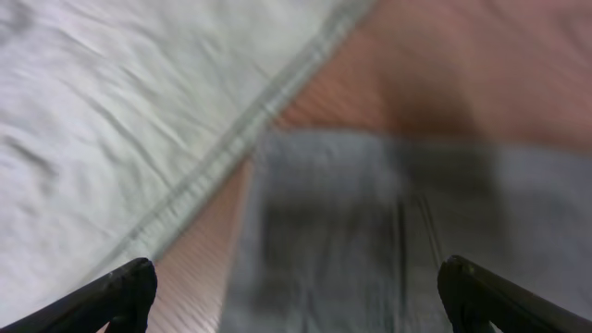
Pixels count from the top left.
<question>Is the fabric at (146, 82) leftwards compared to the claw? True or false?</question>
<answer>True.</answer>
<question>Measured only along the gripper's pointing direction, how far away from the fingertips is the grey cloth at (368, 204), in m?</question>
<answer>0.113 m.</answer>
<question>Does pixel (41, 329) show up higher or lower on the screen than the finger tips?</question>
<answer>Lower.</answer>
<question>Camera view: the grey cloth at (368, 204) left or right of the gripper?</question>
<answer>Right.</answer>
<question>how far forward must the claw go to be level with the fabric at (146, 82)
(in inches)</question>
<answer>7.0 in.</answer>
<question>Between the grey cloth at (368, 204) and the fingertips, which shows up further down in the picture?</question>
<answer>The fingertips.</answer>
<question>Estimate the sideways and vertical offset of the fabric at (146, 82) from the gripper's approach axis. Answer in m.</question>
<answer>0.124 m left, 0.027 m up.</answer>
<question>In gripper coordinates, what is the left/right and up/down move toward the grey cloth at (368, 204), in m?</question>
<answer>0.051 m right, 0.048 m down.</answer>
